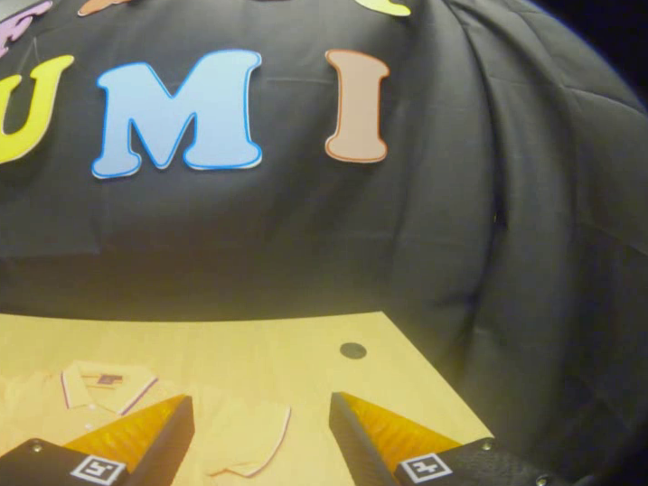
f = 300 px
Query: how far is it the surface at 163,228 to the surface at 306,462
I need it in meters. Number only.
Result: 0.512
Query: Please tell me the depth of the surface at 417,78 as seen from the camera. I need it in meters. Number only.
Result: 0.588
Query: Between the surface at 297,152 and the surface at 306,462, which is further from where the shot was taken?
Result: surface at 297,152
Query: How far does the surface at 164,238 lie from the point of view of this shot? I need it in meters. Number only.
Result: 0.503
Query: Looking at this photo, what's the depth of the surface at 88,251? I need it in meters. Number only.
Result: 0.451
